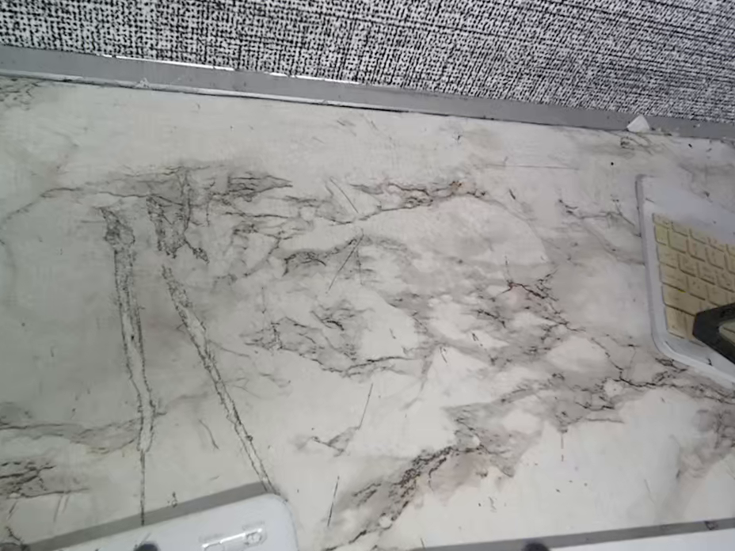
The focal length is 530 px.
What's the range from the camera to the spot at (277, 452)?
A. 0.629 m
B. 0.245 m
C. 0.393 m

B.

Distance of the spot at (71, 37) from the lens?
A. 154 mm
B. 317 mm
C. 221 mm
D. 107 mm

B.

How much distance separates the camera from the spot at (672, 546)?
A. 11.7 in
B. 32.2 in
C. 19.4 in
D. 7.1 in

A.

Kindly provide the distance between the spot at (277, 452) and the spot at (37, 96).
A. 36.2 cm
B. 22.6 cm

B.

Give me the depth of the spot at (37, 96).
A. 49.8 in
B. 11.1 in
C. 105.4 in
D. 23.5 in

B.

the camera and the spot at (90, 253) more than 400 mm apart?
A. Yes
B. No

B.

